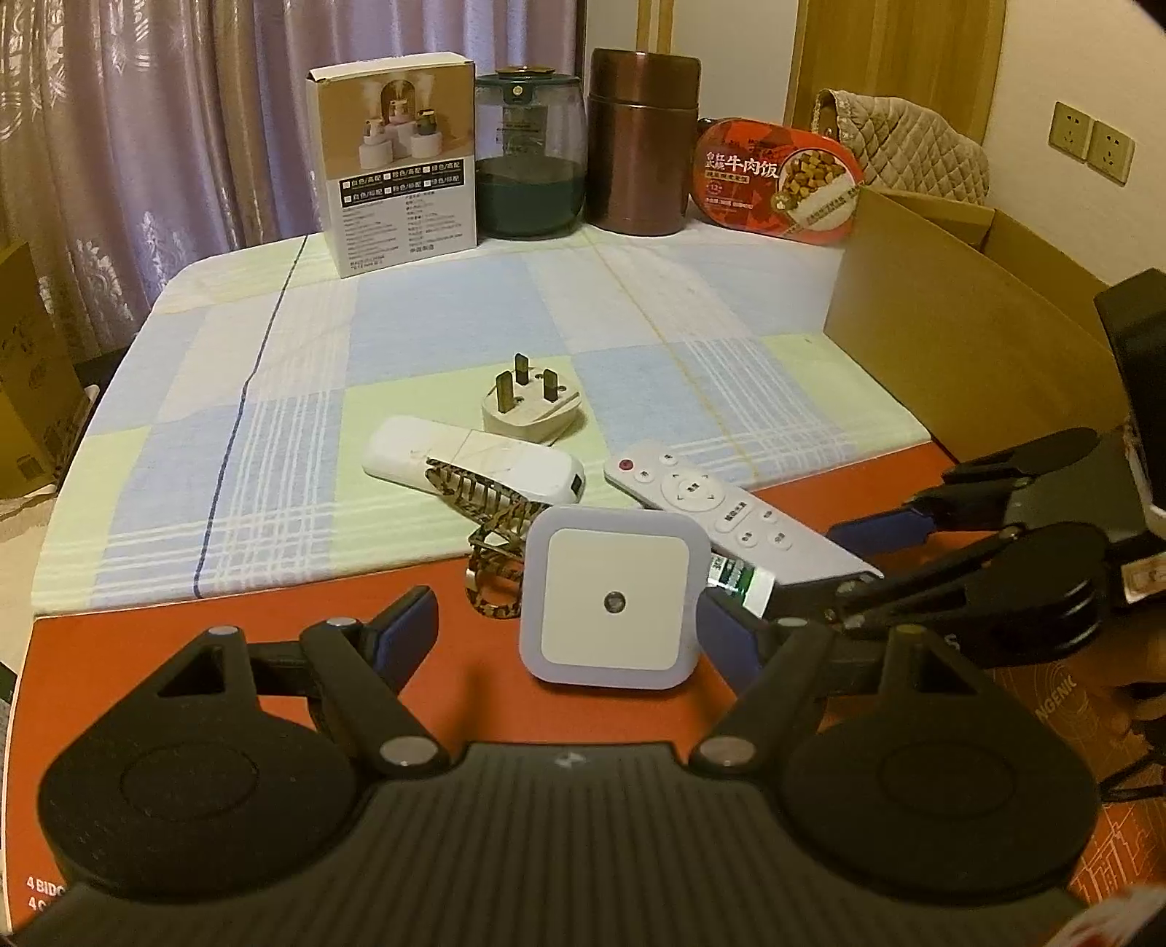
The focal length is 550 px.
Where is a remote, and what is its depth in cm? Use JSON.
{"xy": [398, 455], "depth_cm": 26.8}
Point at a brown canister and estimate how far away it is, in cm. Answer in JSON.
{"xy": [641, 103], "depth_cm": 43.6}
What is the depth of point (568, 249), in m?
0.490
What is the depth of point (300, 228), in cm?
118.9
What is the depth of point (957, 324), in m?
0.272
